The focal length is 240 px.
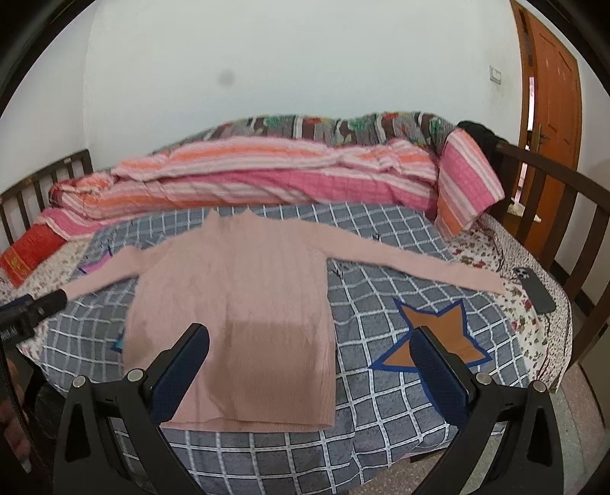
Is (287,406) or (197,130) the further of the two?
(197,130)

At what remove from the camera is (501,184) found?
51.2 centimetres

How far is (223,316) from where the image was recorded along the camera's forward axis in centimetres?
30.2

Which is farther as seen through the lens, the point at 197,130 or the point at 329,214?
the point at 197,130

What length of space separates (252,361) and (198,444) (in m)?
0.139

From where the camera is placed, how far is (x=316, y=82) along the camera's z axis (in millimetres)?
651

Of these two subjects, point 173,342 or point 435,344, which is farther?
point 173,342

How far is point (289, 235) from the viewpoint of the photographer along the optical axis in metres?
0.514

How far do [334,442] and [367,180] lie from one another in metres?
0.582

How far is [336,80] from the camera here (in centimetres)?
64.8

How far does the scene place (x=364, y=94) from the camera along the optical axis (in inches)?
26.54

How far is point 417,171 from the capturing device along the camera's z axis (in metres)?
0.572

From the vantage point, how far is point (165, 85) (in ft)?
2.090

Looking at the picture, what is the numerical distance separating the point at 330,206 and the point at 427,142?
37.8cm

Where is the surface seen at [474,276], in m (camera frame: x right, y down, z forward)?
(0.329, 0.035, 0.386)

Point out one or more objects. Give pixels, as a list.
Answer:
- door (553,99)

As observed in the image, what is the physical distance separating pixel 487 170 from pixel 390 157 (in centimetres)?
27.7

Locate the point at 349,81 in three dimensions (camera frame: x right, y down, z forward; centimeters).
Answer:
(14.0, -63.0, 64.8)
